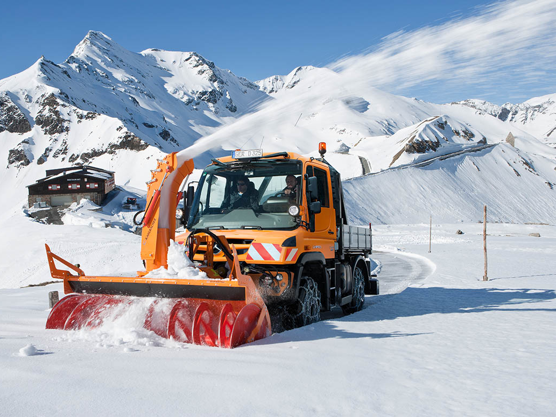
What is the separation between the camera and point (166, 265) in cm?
646

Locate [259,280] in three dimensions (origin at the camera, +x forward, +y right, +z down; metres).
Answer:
(6.46, -0.25, 0.98)

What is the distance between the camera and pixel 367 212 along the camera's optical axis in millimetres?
62854

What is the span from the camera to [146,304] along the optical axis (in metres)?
5.81

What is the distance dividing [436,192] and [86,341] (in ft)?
242

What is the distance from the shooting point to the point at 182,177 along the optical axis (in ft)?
22.5

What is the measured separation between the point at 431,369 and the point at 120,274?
1580 centimetres

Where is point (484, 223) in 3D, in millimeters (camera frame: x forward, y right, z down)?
(16588, 7102, 499)

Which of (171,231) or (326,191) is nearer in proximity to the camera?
(171,231)

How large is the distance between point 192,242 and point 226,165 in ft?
5.45

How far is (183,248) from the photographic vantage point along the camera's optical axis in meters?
6.19

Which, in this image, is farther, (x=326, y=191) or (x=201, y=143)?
(x=326, y=191)

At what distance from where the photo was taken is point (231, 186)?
25.3 ft

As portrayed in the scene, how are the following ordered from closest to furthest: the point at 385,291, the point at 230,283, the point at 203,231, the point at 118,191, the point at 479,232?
the point at 230,283, the point at 203,231, the point at 385,291, the point at 479,232, the point at 118,191

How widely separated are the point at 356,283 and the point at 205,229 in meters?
4.63

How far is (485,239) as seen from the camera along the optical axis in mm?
16318

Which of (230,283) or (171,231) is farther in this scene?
(171,231)

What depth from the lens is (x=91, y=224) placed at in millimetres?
41509

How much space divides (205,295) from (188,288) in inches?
9.5

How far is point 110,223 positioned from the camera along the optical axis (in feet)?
137

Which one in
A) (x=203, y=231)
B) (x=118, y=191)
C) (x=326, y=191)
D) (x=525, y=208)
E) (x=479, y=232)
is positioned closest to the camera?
(x=203, y=231)

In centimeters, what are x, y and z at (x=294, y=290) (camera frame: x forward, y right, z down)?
(674, 24, 117)

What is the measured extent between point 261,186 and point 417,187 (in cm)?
6972
